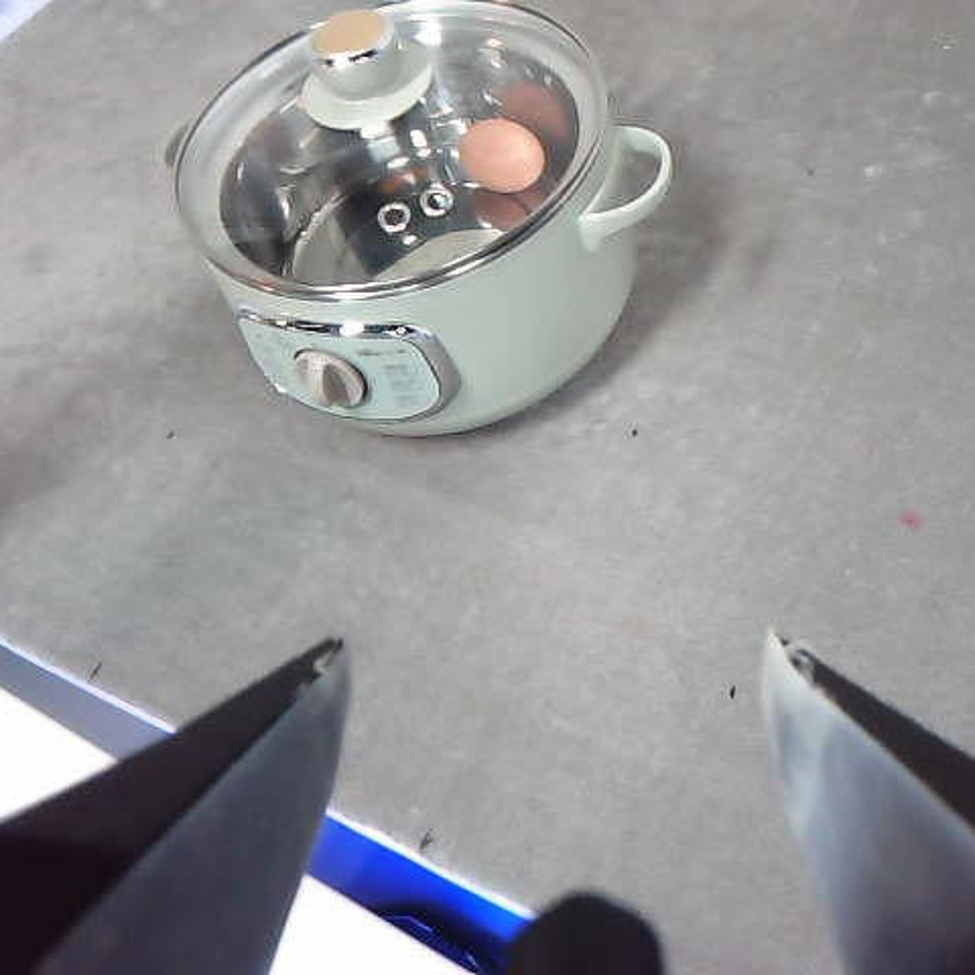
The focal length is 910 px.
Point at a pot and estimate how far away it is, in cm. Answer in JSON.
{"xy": [409, 214], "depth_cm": 57.9}
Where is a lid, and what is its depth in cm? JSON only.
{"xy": [405, 137], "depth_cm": 54.9}
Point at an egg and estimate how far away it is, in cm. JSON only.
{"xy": [500, 153], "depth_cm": 55.4}
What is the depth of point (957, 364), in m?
0.519
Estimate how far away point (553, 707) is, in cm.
45.3
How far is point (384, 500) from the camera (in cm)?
53.3
